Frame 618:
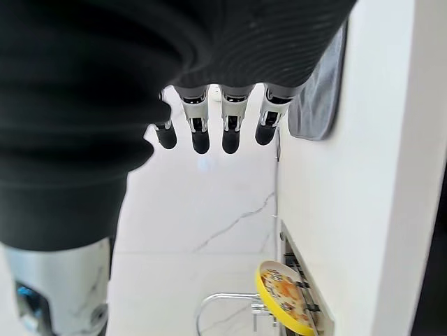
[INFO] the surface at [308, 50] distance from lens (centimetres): 7.2
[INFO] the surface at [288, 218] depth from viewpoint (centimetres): 59.7
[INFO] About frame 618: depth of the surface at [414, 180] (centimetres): 19.0
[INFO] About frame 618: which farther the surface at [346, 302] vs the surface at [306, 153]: surface at [306, 153]
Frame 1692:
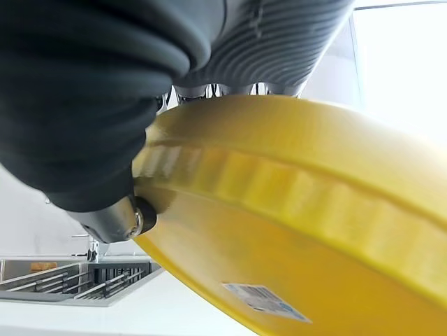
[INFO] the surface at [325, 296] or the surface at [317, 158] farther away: surface at [325, 296]
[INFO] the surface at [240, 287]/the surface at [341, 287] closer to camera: surface at [341, 287]
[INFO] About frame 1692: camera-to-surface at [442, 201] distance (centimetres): 6.1
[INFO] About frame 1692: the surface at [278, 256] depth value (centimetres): 8.6
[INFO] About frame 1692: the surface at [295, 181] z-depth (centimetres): 6.5
